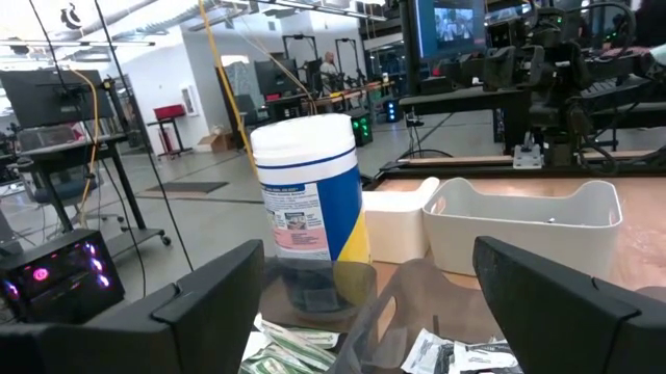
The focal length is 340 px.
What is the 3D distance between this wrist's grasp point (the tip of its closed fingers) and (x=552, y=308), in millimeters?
53

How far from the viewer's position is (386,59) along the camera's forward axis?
5.23 meters

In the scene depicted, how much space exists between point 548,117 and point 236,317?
69.8 cm

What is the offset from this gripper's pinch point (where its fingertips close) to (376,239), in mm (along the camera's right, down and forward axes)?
(44, 46, 343)

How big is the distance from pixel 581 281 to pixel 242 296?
0.262 ft

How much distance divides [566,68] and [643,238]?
326 mm

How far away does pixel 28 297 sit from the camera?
164.1cm

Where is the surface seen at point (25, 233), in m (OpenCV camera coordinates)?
(-2.618, 0.360, 2.812)

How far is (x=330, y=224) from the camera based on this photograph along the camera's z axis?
1.083 ft

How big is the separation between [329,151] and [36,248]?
2.21 m

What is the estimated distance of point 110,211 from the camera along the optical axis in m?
3.21

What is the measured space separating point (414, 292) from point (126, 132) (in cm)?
277.7

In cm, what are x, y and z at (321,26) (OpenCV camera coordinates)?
(-24.3, -269.3, 549.5)

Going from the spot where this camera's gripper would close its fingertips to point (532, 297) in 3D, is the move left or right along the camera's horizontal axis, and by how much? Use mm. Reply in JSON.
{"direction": "right", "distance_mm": 36}

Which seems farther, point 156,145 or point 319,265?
point 156,145

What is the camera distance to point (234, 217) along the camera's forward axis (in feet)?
9.62

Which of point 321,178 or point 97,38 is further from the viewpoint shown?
point 97,38

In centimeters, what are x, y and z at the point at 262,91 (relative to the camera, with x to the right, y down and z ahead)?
(-95.4, -129.0, 439.0)

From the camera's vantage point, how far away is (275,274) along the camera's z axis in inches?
14.14

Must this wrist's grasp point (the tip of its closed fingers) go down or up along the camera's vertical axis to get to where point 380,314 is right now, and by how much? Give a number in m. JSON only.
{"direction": "down", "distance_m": 0.080}

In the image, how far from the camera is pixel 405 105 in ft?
3.97

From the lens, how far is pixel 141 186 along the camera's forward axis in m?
4.21

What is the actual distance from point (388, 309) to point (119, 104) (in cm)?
263.7

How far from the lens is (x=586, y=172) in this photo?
630 millimetres

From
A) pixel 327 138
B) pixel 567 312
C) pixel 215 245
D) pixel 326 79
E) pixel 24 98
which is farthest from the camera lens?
pixel 326 79

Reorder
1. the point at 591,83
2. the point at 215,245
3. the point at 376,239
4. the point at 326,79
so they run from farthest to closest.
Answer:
the point at 326,79, the point at 215,245, the point at 591,83, the point at 376,239

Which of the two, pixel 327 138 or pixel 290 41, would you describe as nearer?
pixel 327 138
